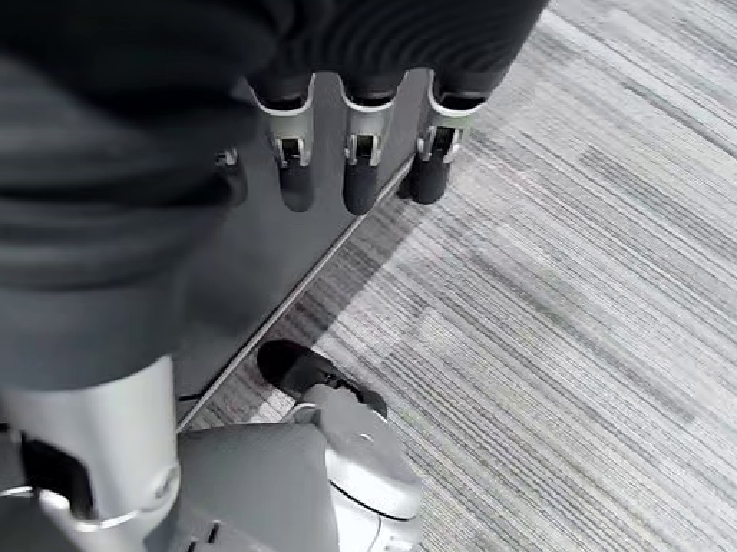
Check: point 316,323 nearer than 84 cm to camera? yes
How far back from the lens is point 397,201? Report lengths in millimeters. 658 mm
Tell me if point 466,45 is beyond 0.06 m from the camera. yes
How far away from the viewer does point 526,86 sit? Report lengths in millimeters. 698 mm
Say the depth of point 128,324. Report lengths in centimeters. 6 cm
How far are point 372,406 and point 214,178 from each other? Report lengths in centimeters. 52 cm
